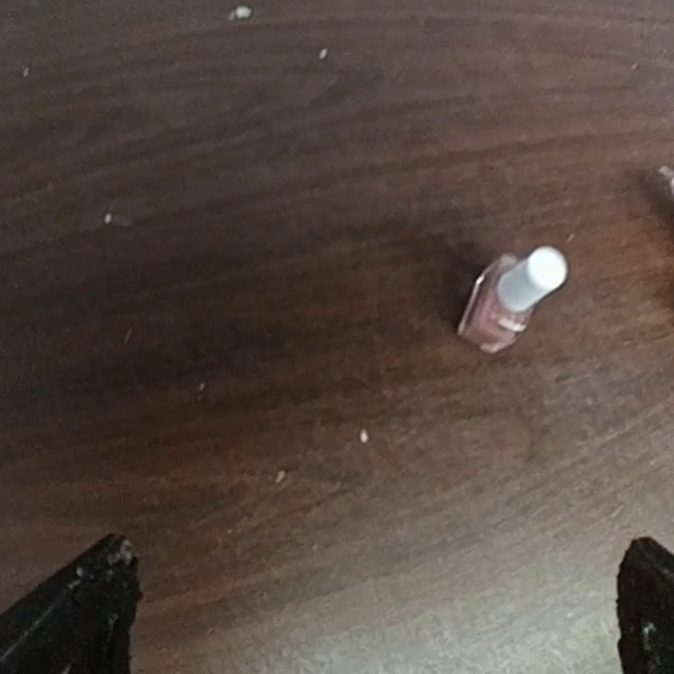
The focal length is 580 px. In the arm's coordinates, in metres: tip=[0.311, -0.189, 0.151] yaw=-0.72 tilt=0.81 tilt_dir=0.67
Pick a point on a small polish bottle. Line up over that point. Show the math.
Small polish bottle: pixel (513, 283)
Spot straight below the gripper: (315, 527)
Error right in the picture ≈ 0.068 m
Error up in the picture ≈ 0.093 m
Picture right, in the arm's axes = (cos(yaw), sin(yaw)) = (cos(-0.72), sin(-0.72)) = (0.752, -0.659)
Picture up, in the arm's axes = (-sin(yaw), cos(yaw)) = (0.659, 0.752)
Move = error right × picture right + error up × picture up = 0.068 × (0.752, -0.659) + 0.093 × (0.659, 0.752) = (0.112, 0.025) m
Goal = tip + move = (0.311, -0.189) + (0.112, 0.025) = (0.423, -0.164) m
Distance to move = √(0.112² + 0.025²) = 0.115 m
Lined up before the move (within 0.02 m)? 0.115 ≥ 0.02, so no
